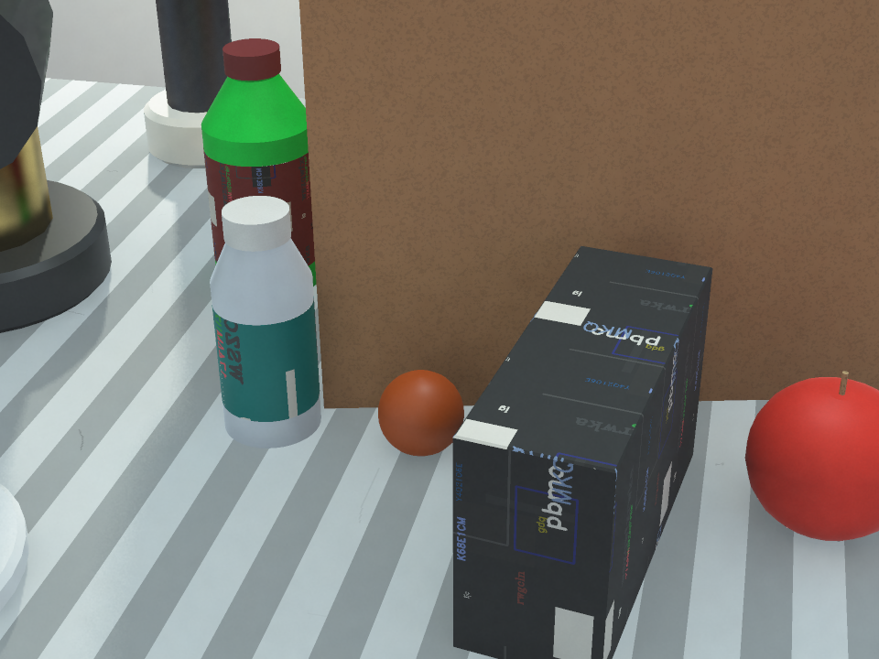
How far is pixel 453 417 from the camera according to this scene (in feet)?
2.013

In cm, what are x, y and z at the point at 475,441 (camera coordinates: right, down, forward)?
(1.3, 3.9, 47.0)

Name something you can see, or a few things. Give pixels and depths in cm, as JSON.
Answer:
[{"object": "box", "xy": [577, 459], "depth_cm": 45.9}, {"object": "ball", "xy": [420, 413], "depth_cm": 60.6}]

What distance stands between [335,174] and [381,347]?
92 millimetres

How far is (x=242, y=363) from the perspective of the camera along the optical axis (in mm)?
616

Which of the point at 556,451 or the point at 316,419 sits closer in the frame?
the point at 556,451

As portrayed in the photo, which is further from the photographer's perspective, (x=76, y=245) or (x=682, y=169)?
(x=76, y=245)

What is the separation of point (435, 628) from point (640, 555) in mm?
86

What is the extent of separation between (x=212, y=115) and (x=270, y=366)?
17.6 centimetres

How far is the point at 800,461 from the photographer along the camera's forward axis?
54.4cm

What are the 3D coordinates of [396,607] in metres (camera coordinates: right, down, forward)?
(-0.017, 0.111, 0.542)

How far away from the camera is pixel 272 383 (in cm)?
62.0

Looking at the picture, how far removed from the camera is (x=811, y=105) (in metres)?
0.593

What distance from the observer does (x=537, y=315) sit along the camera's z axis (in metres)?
0.544

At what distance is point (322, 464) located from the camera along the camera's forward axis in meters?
0.626

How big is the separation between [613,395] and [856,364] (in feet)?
0.717

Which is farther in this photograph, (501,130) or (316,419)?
(316,419)

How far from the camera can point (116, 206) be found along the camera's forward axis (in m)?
0.870
